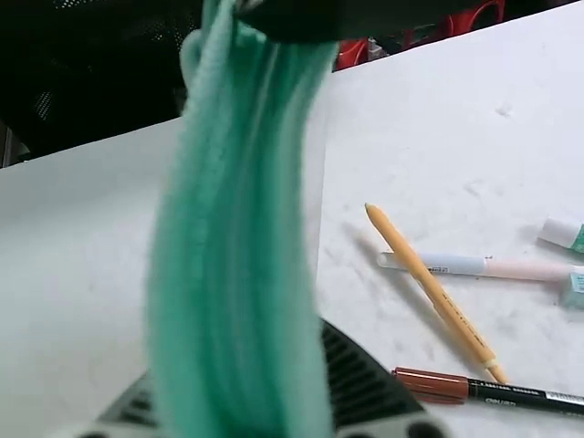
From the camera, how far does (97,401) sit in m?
0.24

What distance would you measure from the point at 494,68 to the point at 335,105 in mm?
192

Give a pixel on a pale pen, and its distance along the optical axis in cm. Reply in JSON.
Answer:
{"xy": [475, 266], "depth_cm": 27.8}

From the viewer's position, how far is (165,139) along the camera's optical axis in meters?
0.41

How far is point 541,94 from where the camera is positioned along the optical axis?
0.43 meters

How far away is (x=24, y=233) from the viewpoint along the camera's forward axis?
0.34 metres

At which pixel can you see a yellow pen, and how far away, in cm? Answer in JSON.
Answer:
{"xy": [430, 287], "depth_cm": 26.6}

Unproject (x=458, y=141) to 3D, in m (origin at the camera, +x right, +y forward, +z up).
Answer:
(0.155, 0.384, 0.072)

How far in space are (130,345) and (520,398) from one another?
230mm

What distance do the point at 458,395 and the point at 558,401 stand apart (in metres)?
0.05

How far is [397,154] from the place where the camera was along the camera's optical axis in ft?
1.24

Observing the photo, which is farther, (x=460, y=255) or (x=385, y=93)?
(x=385, y=93)

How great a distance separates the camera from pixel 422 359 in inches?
9.64

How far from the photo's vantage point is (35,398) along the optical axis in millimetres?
246

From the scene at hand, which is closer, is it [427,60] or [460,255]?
[460,255]

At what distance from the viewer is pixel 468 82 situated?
454mm

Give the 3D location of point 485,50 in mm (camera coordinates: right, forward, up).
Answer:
(236, 502, 205)

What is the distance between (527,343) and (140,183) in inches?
12.65

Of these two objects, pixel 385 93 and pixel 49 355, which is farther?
pixel 385 93
